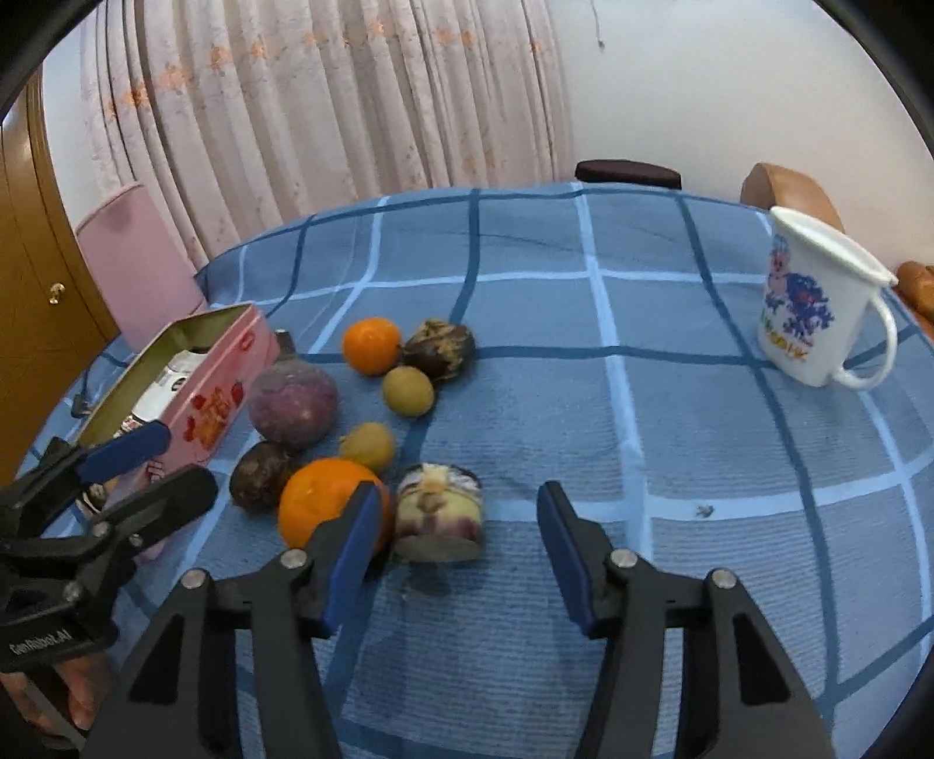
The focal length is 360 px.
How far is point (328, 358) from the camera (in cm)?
24.5
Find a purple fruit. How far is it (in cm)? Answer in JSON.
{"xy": [293, 399], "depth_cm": 16.2}
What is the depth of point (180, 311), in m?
0.36
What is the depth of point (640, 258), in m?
0.26
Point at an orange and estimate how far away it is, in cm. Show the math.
Location: (371, 344)
Edges: (372, 317), (372, 375)
Span in the image = 375 - 317 = 58 px
Actual span ≈ 3.6 cm
Distance from the camera = focal length · actual span / span in the image = 360 · 3.6 / 58 = 22.3 cm
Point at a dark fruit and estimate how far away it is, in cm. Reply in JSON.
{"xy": [439, 349], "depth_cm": 19.2}
